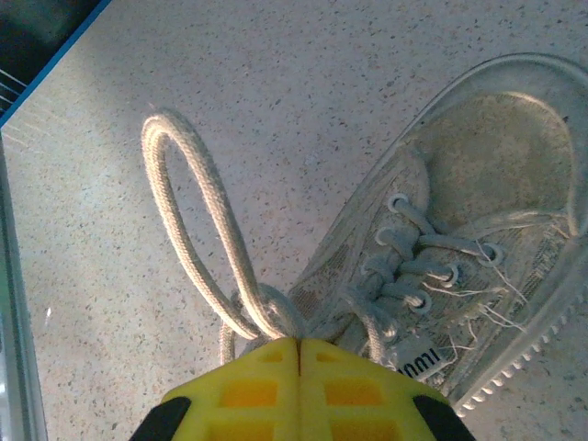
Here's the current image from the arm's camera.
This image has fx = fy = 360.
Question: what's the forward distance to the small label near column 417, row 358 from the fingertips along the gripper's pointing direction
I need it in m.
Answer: 0.022 metres forward.

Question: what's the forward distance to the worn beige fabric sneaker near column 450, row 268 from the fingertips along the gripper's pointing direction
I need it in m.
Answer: 0.040 metres forward.

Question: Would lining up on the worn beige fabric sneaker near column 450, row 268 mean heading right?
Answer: Yes

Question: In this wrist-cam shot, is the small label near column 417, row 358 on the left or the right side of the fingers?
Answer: It's right for the small label near column 417, row 358.

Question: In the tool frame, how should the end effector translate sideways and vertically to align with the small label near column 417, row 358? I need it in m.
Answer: Move 0.041 metres right and 0.024 metres down.

